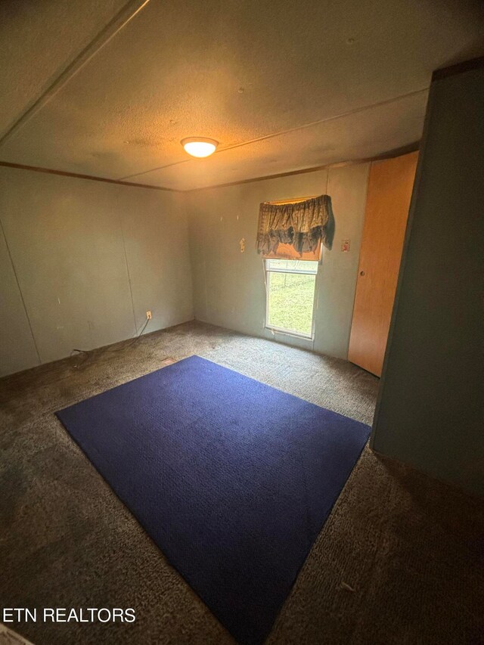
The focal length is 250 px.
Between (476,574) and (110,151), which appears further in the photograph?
(110,151)

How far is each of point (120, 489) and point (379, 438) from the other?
1815 millimetres

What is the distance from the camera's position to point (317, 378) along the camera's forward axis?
2.83 meters

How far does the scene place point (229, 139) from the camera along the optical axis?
2.03 meters

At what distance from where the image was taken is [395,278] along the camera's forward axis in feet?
8.09

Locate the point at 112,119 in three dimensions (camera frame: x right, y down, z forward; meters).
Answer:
(-0.87, -1.36, 1.65)

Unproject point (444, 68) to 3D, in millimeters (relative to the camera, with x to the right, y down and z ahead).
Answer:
(985, -1237, 1203)

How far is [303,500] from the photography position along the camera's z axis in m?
1.51

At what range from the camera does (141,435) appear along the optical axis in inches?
80.3

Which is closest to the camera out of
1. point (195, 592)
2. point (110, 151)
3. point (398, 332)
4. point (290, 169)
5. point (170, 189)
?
point (195, 592)

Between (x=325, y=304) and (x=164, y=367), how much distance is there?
2.23 meters

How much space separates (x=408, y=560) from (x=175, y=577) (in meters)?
1.14

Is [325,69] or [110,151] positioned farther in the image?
[110,151]

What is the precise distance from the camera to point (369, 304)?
2.78 meters

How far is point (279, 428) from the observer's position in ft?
6.88

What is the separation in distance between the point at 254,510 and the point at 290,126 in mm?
2594

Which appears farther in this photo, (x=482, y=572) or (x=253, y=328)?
(x=253, y=328)

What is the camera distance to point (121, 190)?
3494mm

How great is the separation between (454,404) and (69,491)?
2.46 meters

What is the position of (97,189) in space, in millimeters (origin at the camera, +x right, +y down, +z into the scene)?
(-1923, -1767, 3281)

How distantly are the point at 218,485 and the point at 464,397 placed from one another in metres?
1.59

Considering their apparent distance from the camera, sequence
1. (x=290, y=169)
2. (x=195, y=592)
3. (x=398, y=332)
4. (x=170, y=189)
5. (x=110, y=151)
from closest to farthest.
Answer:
(x=195, y=592), (x=398, y=332), (x=110, y=151), (x=290, y=169), (x=170, y=189)

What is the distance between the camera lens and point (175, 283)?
448 centimetres
